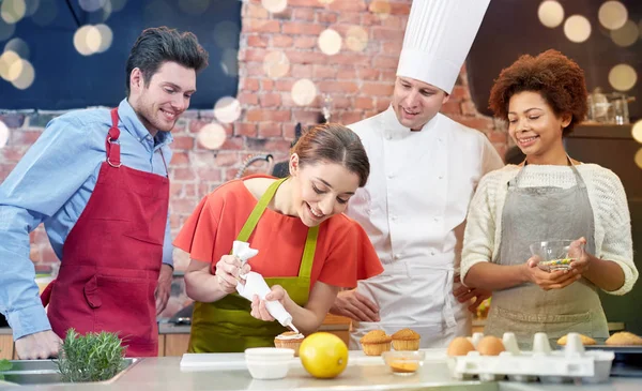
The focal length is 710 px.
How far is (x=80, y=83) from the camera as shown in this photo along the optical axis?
3.88 m

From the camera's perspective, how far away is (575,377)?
1229 millimetres

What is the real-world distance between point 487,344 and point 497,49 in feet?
9.97

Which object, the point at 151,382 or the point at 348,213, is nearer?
the point at 151,382

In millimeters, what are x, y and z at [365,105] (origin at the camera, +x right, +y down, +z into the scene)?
(260, -525, 4145)

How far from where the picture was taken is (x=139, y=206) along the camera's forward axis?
2049mm

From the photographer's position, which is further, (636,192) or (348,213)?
(636,192)

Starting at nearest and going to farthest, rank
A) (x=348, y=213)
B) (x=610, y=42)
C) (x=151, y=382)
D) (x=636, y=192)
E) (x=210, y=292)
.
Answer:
1. (x=151, y=382)
2. (x=210, y=292)
3. (x=348, y=213)
4. (x=636, y=192)
5. (x=610, y=42)

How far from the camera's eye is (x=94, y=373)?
1.38 meters

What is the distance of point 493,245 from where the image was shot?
2.22m

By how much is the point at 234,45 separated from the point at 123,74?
2.10ft

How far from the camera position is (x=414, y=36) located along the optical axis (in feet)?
8.32

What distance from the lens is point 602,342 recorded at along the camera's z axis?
1.52 meters

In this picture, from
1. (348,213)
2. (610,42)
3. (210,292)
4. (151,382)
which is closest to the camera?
(151,382)

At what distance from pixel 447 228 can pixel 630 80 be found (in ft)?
7.31

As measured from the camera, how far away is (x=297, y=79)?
4070 mm

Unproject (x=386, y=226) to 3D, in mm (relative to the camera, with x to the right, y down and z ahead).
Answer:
(223, 105, 2404)

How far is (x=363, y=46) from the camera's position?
165 inches

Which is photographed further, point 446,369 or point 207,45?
point 207,45

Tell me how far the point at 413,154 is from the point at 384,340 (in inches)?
37.4

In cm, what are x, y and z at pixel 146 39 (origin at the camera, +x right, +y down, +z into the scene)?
(-54, -48, 218)

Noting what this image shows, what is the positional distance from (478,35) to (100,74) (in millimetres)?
2134

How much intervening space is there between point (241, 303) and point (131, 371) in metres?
0.55
